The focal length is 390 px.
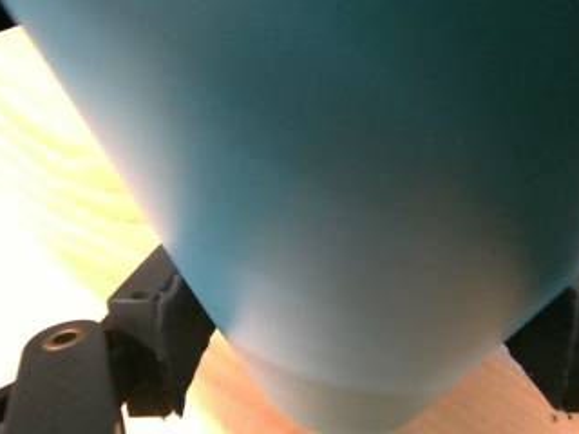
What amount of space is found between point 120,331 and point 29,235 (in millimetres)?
198

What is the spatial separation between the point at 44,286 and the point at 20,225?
0.168 feet

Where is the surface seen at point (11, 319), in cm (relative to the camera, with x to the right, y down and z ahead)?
(-13.4, 5.0, 19.8)

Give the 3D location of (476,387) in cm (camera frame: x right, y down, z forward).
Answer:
(8.0, 7.3, 16.2)

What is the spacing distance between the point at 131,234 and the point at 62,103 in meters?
0.153

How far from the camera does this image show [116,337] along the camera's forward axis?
2.78 inches

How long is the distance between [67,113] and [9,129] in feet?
0.131

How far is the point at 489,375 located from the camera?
0.540ft

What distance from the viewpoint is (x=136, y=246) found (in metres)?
0.219

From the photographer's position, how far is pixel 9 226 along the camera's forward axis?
0.236 metres

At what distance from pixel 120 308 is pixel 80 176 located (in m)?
0.219

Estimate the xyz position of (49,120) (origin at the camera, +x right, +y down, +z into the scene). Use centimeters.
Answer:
(-17.5, -7.1, 29.8)

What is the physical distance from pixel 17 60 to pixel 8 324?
0.872 ft

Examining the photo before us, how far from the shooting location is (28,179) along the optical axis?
0.259 m

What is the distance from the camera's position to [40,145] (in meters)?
0.281

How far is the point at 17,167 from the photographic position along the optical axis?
0.881ft

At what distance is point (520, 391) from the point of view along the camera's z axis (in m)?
0.160

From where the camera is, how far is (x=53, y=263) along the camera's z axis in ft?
0.712
